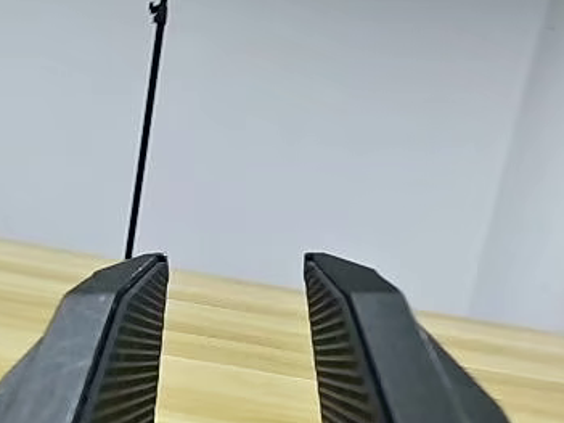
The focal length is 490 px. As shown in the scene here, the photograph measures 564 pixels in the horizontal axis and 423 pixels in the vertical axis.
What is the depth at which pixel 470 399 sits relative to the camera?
0.062m

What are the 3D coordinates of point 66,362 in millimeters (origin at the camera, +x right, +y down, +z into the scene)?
(-28, 19, 60)

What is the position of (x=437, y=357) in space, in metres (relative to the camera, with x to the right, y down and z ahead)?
(0.020, 0.019, 0.065)

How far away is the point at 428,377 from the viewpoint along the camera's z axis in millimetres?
63

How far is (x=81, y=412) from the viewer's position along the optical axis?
5.4 centimetres

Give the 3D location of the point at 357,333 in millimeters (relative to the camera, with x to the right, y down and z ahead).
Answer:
(11, 17, 69)

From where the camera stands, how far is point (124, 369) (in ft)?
0.218

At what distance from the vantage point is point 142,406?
0.075 meters

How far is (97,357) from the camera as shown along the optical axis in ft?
0.199

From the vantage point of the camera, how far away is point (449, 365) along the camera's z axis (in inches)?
2.54

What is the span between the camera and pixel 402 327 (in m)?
0.069

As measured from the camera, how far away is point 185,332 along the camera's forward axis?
1.910ft
